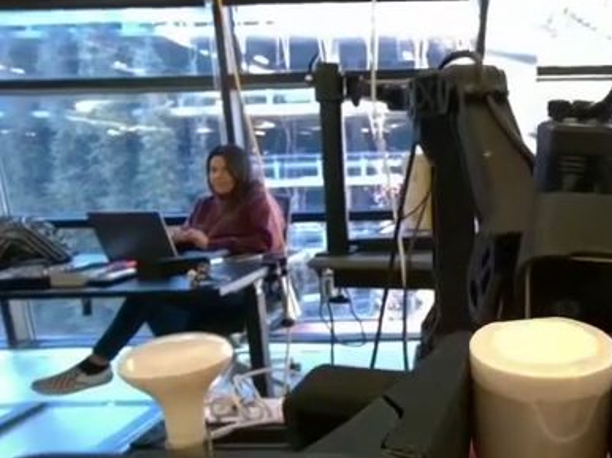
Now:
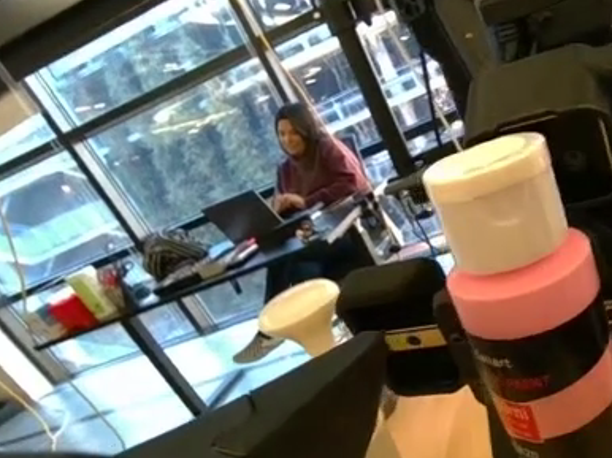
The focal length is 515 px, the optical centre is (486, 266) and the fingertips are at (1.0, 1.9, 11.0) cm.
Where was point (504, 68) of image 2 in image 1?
[579, 195]
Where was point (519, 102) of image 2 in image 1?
[598, 236]
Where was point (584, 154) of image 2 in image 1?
out of view
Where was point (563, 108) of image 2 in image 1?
out of view
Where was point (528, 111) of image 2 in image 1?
[610, 249]
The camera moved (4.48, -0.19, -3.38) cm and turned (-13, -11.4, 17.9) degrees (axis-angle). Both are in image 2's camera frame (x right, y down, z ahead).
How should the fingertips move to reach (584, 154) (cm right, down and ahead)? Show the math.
In image 1: out of view, so can't triangulate
Depth by eye ≈ 17.2 cm
Right of the camera = (x − centre x) × depth ÷ focal length = (584 − 486) × 17.2 ÷ 515 = 3.3 cm
Down from the camera = (y − centre y) × depth ÷ focal length = (154 − 266) × 17.2 ÷ 515 = -3.7 cm
From the fingertips = (right, down, depth) − fingertips = (3.3, -3.7, 17.2) − (1.0, 1.9, 11.0) = (2.3, -5.6, 6.2) cm
If I closed now, would that point be between the fingertips? no
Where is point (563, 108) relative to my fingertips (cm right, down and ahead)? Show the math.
In image 1: out of view, so can't triangulate
Depth by eye ≈ 15.9 cm
Right of the camera = (x − centre x) × depth ÷ focal length = (563 − 486) × 15.9 ÷ 515 = 2.4 cm
Down from the camera = (y − centre y) × depth ÷ focal length = (108 − 266) × 15.9 ÷ 515 = -4.9 cm
From the fingertips = (right, down, depth) − fingertips = (2.4, -4.9, 15.9) − (1.0, 1.9, 11.0) = (1.4, -6.8, 4.9) cm
If I closed now, would that point be between the fingertips? no
